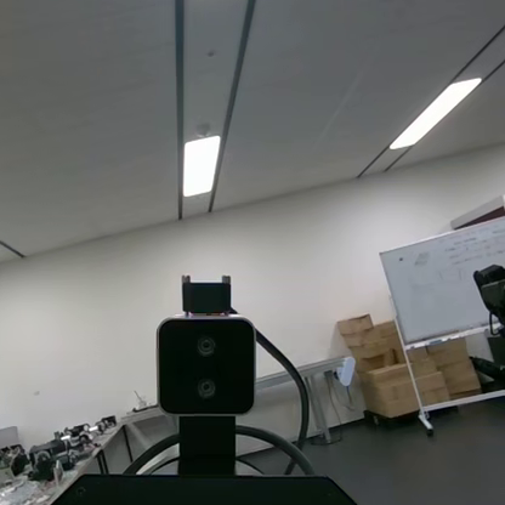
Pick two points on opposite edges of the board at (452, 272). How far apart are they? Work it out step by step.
Real span ≈ 86.9 cm
Edge pixels: (442, 236), (468, 329)
Apparent span = sqrt((468 - 442)^2 + (329 - 236)^2) = 97 px
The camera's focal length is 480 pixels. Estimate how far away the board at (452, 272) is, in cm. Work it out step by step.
Distance = focal length * real span / apparent span = 480 * 86.9 / 97 = 430.0 cm
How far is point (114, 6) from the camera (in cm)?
211.8
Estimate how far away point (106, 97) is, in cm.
277.0
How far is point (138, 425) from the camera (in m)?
4.798
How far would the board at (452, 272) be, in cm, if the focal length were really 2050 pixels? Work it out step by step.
Distance = focal length * real span / apparent span = 2050 * 86.9 / 97 = 1836.5 cm
